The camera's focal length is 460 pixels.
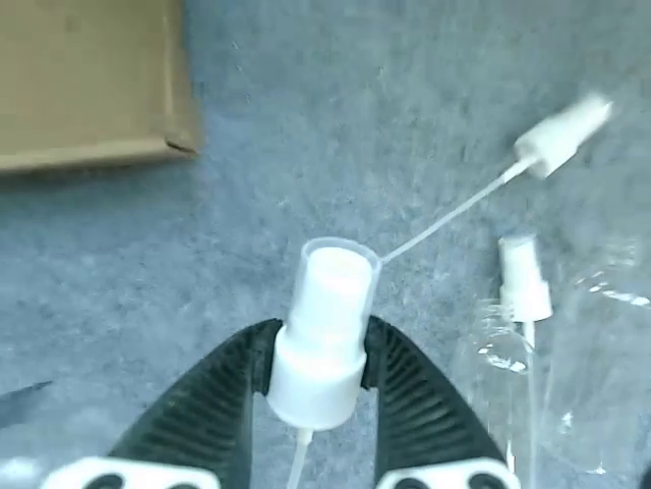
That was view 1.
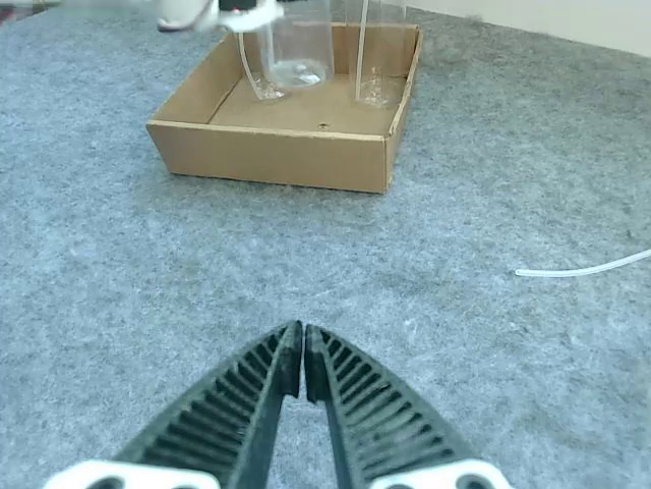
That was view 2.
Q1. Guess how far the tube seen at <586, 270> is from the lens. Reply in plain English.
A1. The camera's distance to the tube seen at <586, 270> comes out to 9.2 in.

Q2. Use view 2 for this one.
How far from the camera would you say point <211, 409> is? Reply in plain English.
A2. The z-distance from the camera to point <211, 409> is 3.6 in.

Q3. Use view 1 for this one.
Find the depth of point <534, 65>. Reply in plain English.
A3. The photo places point <534, 65> at a depth of 8.7 in.

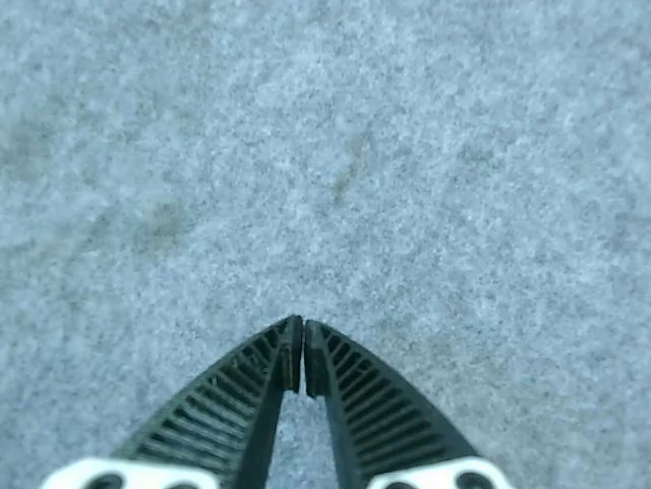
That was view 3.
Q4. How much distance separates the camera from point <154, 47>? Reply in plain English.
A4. The estimated depth of point <154, 47> from the camera is 6.1 in.

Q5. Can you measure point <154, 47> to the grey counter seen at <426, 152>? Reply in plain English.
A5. The actual distance between point <154, 47> and the grey counter seen at <426, 152> is close to 3.9 in.

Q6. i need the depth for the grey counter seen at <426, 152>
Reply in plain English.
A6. By my estimate, the grey counter seen at <426, 152> is 5.7 in from the camera.

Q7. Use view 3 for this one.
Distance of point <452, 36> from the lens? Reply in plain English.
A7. The depth at point <452, 36> is 5.9 in.

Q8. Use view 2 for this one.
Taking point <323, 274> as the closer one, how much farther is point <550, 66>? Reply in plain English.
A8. From the camera, point <550, 66> is more distant than point <323, 274> by 4.7 in.

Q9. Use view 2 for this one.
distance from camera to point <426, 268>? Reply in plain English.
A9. From the lens, point <426, 268> is about 9.6 in away.

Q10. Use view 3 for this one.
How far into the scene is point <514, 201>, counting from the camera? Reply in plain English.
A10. Relative to the camera, point <514, 201> sits at a depth of 5.5 in.

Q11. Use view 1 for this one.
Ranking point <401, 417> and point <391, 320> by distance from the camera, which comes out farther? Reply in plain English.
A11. Out of point <401, 417> and point <391, 320>, the one further from the camera is point <391, 320>.

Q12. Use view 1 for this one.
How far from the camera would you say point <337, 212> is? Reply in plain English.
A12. By my estimate, point <337, 212> is 9.3 in from the camera.

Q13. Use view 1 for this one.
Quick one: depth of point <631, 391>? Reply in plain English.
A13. Point <631, 391> lies at roughly 9.3 in from the camera.

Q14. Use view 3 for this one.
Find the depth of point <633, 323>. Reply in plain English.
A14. Looking through the camera, point <633, 323> is about 5.2 in away.

